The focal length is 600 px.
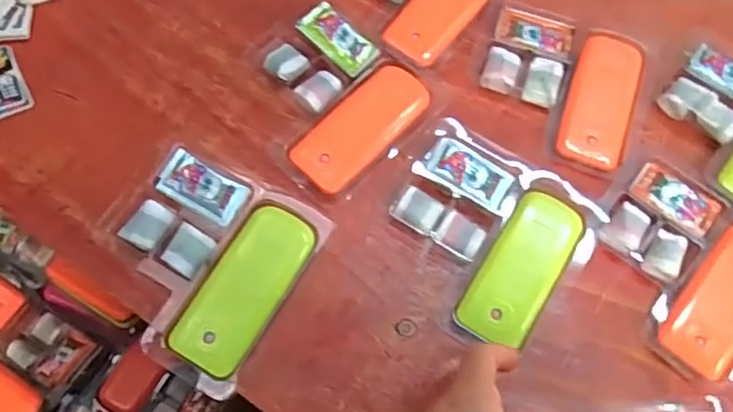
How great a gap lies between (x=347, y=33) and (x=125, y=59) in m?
0.160

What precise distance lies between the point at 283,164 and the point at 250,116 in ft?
0.168

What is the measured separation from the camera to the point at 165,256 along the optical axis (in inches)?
14.38

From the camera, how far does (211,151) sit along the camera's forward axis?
411mm

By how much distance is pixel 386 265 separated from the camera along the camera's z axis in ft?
1.284

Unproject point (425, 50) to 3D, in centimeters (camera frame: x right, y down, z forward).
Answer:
(4.3, -11.3, 44.3)

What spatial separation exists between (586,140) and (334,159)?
17.8cm

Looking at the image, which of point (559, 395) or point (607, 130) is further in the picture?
point (607, 130)

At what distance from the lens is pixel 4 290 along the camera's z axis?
63.4 centimetres

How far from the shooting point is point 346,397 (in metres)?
0.354

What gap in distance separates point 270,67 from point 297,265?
14.8 cm

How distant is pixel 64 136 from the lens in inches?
16.09

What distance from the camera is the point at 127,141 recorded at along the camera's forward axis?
16.11 inches

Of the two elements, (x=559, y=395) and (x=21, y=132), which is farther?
(x=21, y=132)

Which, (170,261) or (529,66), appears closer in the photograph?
(170,261)

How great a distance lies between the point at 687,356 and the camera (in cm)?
37.5

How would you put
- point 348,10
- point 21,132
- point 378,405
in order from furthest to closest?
1. point 348,10
2. point 21,132
3. point 378,405

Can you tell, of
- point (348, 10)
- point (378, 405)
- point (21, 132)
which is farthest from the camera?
point (348, 10)

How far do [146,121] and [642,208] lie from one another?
0.341 meters

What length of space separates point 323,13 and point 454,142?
135 millimetres

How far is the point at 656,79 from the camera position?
0.448 meters

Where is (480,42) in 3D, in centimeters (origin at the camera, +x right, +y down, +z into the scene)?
(8.4, -12.1, 45.1)

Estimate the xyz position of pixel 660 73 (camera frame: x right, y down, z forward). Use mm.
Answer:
(218, -98, 451)
